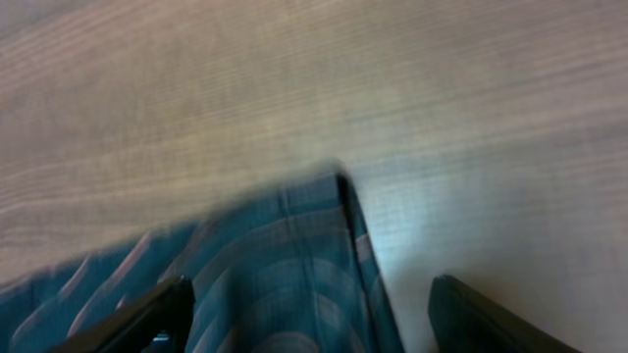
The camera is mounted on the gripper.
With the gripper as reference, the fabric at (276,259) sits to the left.
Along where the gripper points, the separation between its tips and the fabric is 2.4cm.
